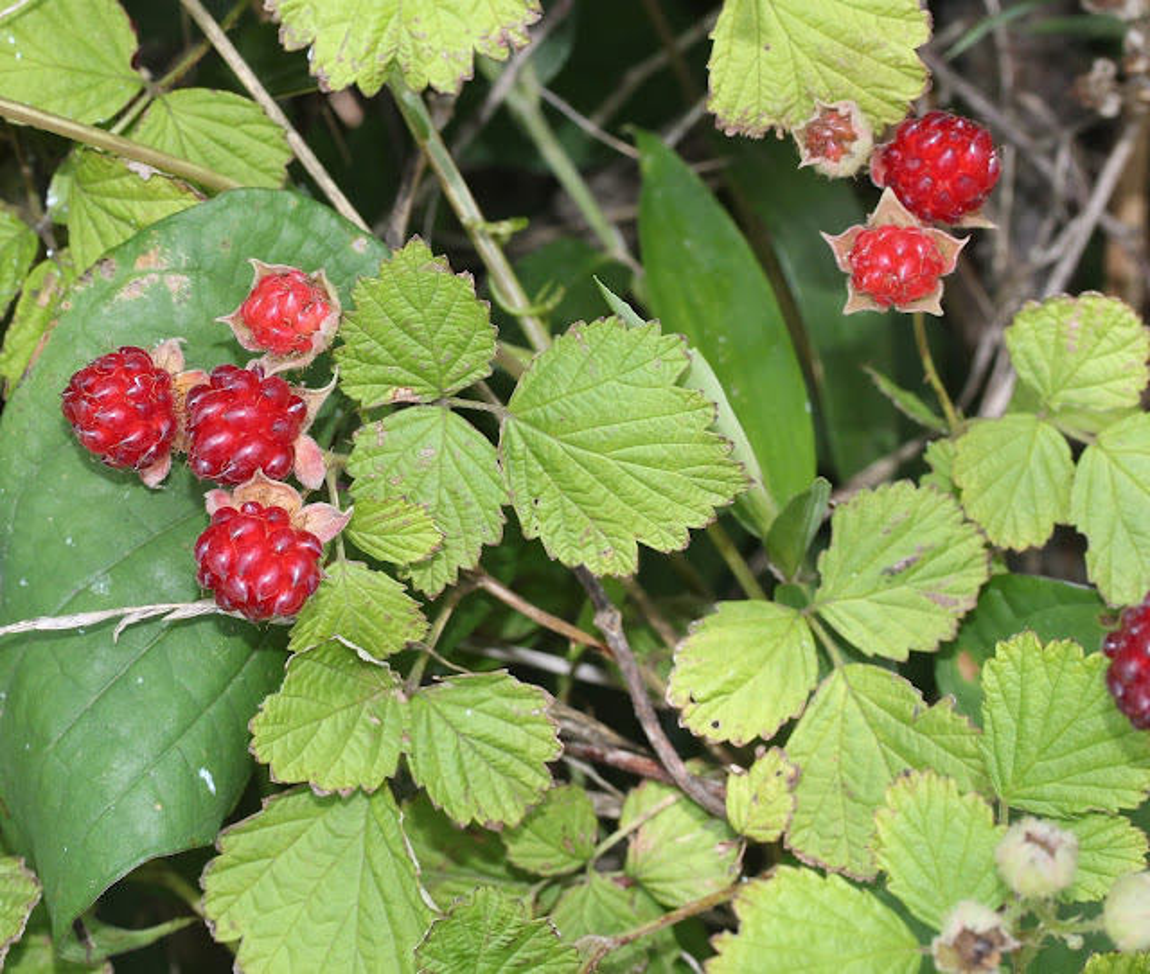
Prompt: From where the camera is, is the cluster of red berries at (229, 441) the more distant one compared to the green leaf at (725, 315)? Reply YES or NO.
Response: NO.

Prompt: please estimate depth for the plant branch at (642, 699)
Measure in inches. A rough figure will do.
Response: 7

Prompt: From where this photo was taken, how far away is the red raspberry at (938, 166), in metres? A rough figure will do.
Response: 0.18

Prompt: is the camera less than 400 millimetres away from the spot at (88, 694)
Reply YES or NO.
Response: YES.

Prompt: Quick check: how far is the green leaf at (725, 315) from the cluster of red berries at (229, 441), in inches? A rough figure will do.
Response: 3

